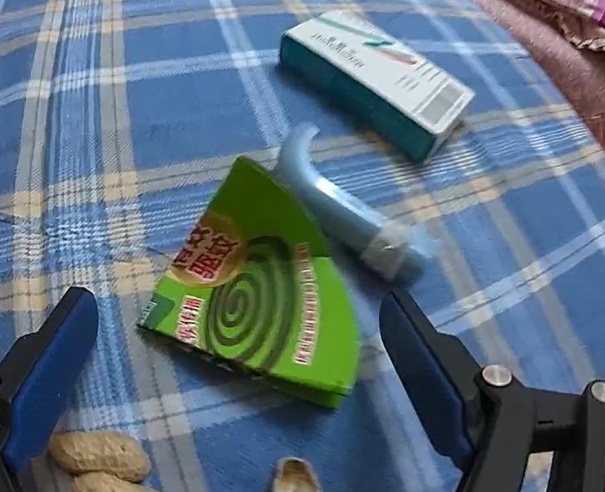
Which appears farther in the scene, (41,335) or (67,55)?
(67,55)

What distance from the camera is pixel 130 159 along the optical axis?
14.9 centimetres

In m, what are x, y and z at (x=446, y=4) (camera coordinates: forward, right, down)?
(0.278, 0.125, -0.188)

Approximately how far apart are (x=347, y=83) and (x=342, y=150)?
1.26 inches

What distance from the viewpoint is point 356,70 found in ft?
0.564

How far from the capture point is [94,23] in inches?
7.37

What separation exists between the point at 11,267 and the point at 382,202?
14.2 centimetres

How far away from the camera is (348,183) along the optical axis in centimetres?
16.4

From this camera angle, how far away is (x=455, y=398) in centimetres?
7.8

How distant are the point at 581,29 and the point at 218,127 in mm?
664

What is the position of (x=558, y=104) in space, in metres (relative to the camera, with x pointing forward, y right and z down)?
(0.237, 0.184, -0.089)

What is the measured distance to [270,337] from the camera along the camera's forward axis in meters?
0.117

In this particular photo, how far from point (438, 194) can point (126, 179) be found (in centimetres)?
12.9

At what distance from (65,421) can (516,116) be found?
0.263 metres

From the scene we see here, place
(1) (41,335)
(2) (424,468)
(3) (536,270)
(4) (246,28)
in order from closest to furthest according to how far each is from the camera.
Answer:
1. (1) (41,335)
2. (2) (424,468)
3. (3) (536,270)
4. (4) (246,28)

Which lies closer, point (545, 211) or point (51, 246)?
point (51, 246)

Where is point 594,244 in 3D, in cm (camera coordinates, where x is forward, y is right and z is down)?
(17.8, 15.5, 0.6)

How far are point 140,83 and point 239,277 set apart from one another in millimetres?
109

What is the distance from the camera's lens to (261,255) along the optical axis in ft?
0.430

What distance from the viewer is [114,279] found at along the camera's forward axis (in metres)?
0.125

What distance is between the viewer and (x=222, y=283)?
0.420ft

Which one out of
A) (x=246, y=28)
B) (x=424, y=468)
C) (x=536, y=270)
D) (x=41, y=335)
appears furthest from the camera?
(x=246, y=28)

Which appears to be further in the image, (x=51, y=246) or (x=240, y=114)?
(x=240, y=114)
